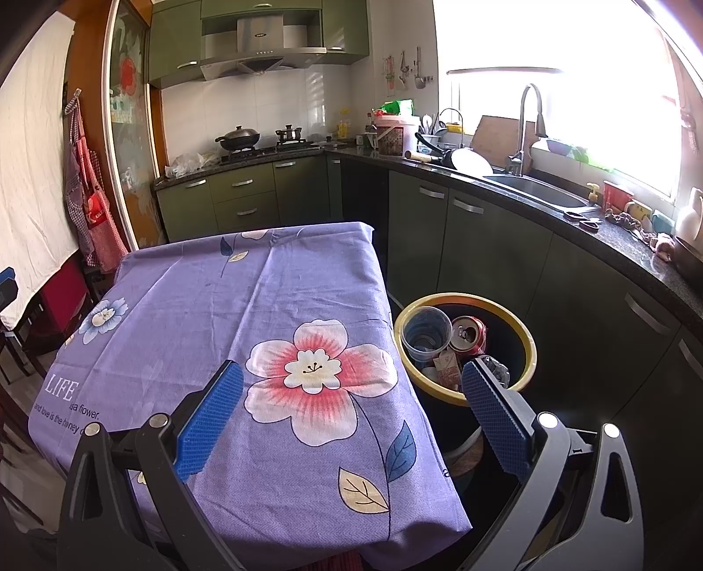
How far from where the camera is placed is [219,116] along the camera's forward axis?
173.0 centimetres

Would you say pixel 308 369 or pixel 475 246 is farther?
pixel 475 246

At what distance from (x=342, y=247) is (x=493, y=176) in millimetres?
757

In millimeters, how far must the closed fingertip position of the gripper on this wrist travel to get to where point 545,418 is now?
91

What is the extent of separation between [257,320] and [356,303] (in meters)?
0.14

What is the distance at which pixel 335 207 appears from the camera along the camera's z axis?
192.0 centimetres

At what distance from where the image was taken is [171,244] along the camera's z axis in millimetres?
559

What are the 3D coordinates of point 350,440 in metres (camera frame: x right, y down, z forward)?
(0.002, 0.135, 0.217)

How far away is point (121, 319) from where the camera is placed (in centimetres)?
36.2

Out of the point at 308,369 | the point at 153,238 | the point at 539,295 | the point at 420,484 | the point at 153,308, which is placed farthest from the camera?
the point at 153,238

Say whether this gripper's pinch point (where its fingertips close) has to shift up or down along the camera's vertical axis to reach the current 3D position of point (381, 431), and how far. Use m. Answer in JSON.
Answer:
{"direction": "down", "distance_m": 0.092}

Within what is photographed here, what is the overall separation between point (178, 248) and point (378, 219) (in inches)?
39.98

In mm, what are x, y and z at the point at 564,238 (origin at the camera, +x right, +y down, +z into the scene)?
(499, -120, 472)

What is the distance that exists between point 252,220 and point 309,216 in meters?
0.43

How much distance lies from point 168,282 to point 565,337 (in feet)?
3.07

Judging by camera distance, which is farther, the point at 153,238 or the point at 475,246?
the point at 153,238

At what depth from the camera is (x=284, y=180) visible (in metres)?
1.80

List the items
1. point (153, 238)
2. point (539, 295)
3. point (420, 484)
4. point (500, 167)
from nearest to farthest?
point (420, 484) → point (539, 295) → point (500, 167) → point (153, 238)

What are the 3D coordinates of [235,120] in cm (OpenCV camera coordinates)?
(-95.6, -142.4, 180.5)

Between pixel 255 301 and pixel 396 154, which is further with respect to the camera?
pixel 396 154

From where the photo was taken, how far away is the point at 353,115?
210.6 centimetres

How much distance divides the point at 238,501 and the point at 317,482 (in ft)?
0.24

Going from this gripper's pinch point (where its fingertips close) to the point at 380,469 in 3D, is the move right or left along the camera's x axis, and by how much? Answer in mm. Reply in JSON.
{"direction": "right", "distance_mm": 25}

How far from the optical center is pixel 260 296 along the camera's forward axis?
1.333 feet

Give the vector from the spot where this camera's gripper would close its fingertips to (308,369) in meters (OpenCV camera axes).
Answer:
(-0.046, 0.051, 0.159)

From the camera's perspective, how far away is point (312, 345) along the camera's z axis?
1.049 ft

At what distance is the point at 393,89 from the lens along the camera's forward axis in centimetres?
163.1
